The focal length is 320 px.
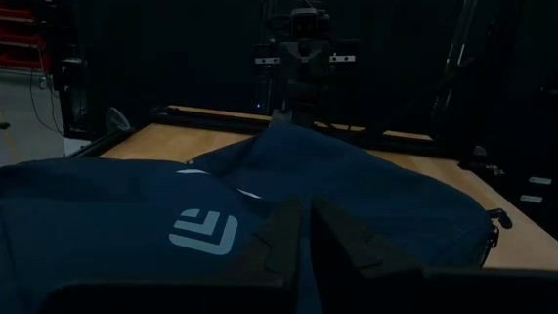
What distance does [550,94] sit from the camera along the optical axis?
2.285 ft

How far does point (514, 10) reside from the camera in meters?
0.595

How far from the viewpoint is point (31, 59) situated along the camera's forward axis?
363.5 centimetres

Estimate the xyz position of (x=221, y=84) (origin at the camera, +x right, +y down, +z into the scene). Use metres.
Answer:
(-0.221, -0.276, 1.199)

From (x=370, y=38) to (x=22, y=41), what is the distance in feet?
13.740

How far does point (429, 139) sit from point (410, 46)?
0.432 m

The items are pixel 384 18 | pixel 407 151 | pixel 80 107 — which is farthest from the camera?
pixel 80 107

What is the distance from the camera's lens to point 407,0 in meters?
1.080

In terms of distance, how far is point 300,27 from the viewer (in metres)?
0.582

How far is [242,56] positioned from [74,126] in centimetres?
183.9

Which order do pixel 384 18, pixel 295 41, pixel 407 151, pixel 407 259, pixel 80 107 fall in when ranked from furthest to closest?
pixel 80 107 → pixel 384 18 → pixel 407 151 → pixel 295 41 → pixel 407 259

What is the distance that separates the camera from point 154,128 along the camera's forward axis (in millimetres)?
728

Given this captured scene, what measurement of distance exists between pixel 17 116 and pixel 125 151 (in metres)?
3.268

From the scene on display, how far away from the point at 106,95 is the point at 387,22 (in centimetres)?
117.2

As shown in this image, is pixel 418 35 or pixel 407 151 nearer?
pixel 407 151

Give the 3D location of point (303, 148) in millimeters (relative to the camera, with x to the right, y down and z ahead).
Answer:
(27, -10, 358)

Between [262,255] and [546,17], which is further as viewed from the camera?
[546,17]

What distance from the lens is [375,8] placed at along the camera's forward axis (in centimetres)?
109.9

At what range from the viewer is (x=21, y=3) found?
6.083ft

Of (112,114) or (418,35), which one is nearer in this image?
(112,114)

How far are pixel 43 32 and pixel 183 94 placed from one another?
58.71 inches

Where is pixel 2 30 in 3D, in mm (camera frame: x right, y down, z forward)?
(-3305, -1505, 3601)

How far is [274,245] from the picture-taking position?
67 millimetres
